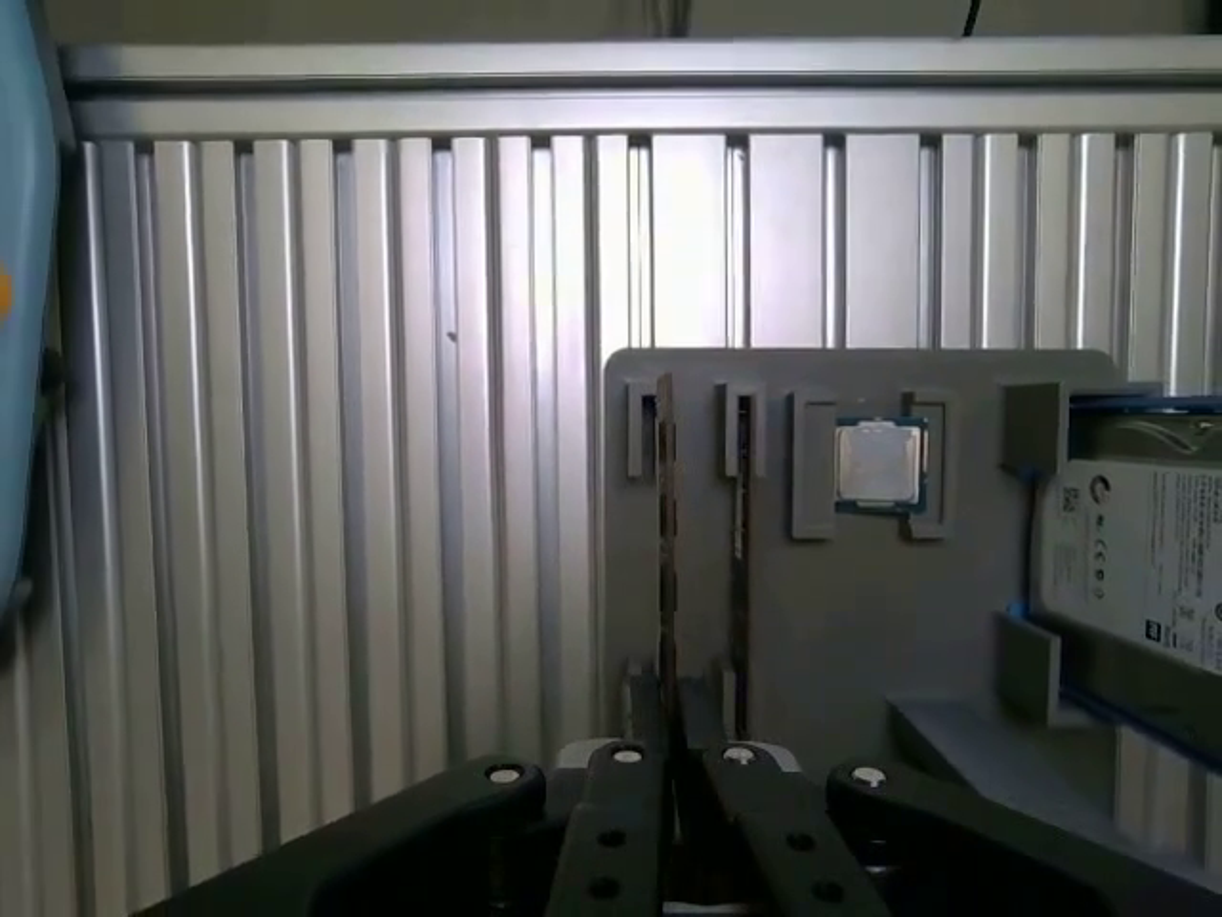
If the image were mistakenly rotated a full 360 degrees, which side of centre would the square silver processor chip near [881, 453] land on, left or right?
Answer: Right.
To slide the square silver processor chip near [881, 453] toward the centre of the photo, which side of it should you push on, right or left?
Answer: Right.
